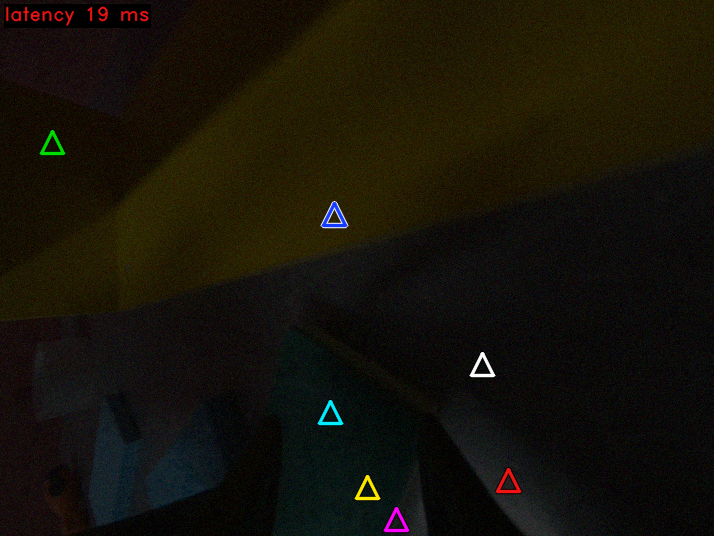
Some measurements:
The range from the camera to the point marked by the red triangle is 101 mm.
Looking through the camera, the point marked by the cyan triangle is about 119 mm away.
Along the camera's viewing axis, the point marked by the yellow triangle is 109 mm out.
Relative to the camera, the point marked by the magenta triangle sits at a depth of 105 mm.
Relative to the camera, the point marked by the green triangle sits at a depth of 272 mm.
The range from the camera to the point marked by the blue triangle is 137 mm.
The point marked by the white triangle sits 106 mm from the camera.
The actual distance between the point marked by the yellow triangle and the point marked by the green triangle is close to 384 mm.
